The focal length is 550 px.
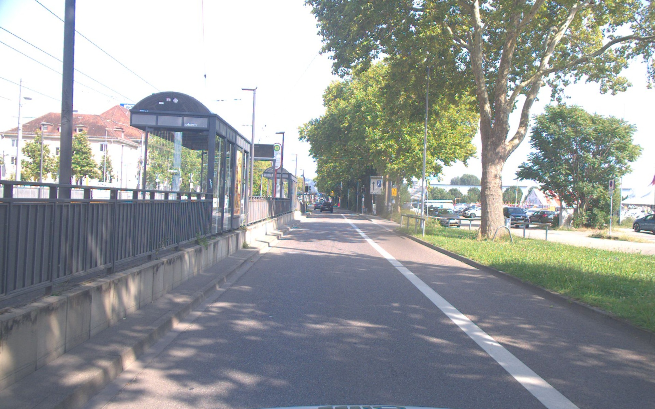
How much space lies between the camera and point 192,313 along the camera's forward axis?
7.27m

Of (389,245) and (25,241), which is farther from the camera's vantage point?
(389,245)

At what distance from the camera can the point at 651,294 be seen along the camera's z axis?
25.4 feet

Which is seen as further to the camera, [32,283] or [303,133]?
[303,133]

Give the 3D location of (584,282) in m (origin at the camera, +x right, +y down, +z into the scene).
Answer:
(4.12, 1.27, 9.01)

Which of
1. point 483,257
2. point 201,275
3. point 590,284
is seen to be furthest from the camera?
point 483,257

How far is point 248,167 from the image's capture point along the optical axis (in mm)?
17307

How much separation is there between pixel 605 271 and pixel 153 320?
29.6ft

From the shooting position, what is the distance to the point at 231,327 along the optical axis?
21.1 feet

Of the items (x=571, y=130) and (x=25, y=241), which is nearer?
(x=25, y=241)

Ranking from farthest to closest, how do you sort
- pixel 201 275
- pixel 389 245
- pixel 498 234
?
pixel 498 234, pixel 389 245, pixel 201 275

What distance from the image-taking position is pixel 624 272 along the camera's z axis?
35.8ft

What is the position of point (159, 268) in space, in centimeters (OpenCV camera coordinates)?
(-237, 88, 752)

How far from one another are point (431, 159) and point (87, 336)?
40085mm

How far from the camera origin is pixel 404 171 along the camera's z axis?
5136 cm

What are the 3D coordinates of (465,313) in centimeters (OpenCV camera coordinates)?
(179, 146, 748)

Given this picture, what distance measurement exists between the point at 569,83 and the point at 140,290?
25.7m

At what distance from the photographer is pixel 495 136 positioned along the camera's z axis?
22359mm

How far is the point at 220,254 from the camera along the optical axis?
11973mm

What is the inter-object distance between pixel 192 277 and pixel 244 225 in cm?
672

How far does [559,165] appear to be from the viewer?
43718 mm

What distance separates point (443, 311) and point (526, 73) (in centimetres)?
2057

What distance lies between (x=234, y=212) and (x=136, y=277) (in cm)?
809
